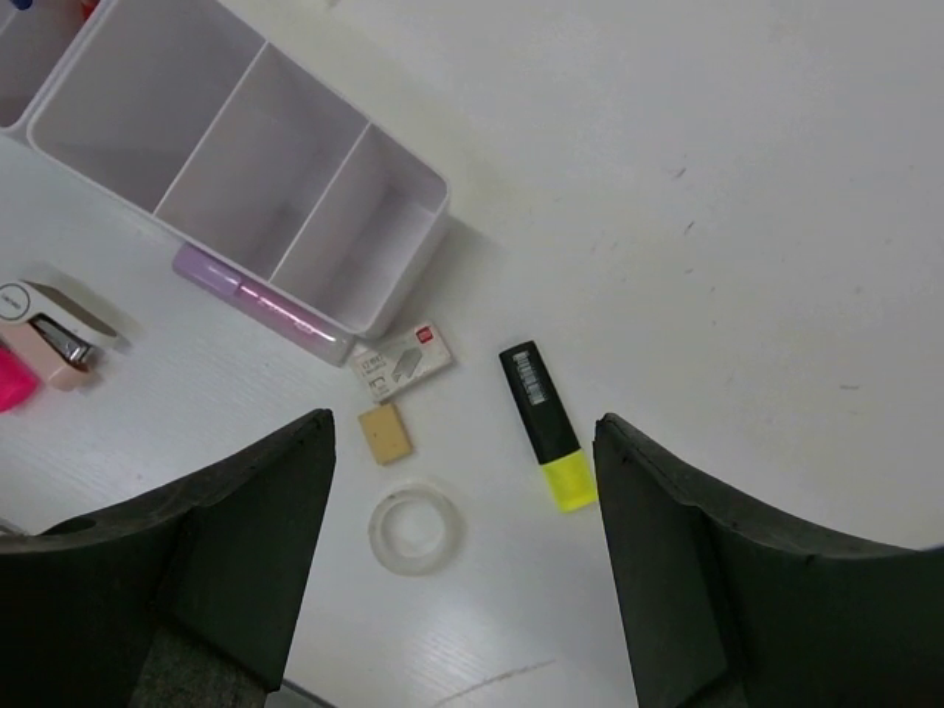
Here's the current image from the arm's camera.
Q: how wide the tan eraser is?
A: Approx. 2.5 cm.
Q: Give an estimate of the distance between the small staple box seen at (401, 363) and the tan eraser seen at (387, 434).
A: Approx. 4.3 cm.
